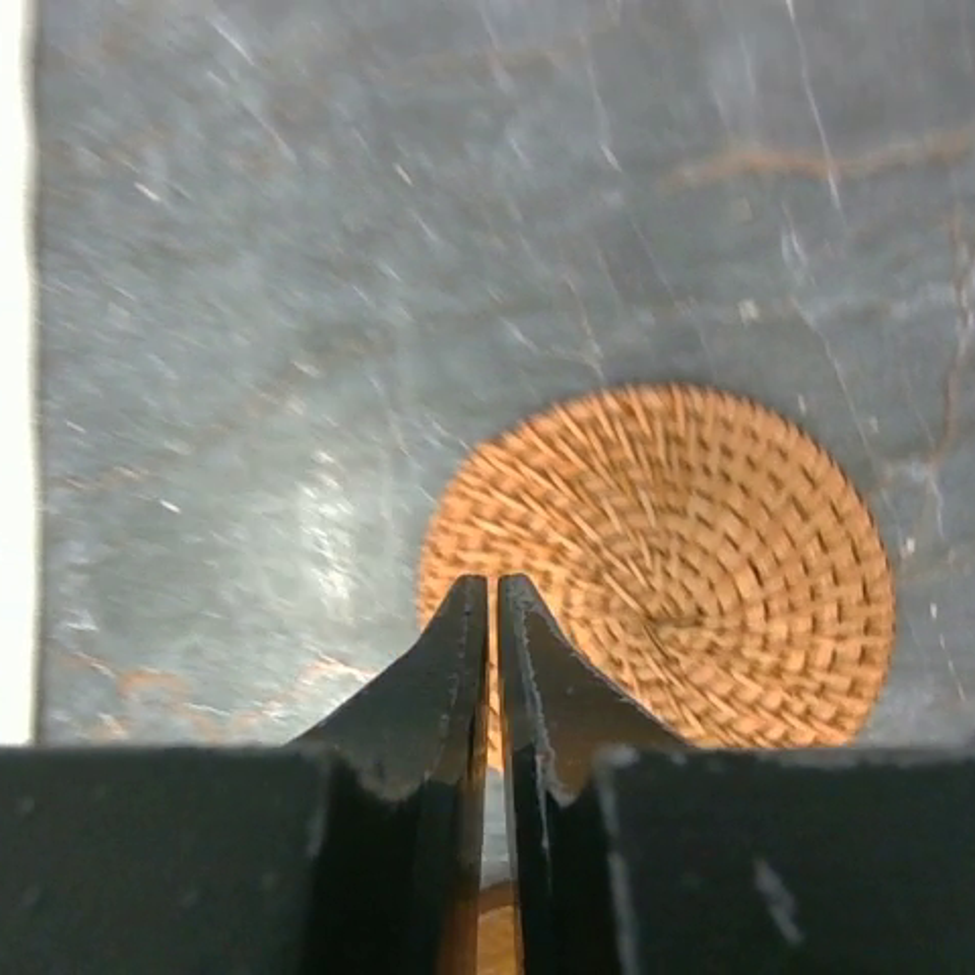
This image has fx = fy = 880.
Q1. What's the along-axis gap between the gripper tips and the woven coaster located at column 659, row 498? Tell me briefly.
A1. 3 cm more.

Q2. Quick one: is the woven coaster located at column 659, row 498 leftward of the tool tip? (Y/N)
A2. N

